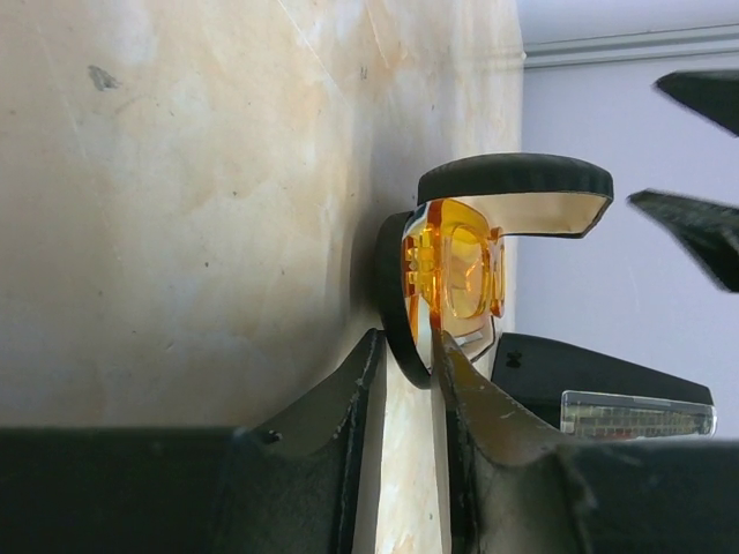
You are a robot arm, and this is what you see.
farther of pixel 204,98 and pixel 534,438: Pixel 204,98
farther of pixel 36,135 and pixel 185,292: Pixel 185,292
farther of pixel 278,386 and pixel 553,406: Pixel 553,406
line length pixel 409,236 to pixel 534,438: 8.6cm
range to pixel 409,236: 14.6cm
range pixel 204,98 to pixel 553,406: 42.9cm
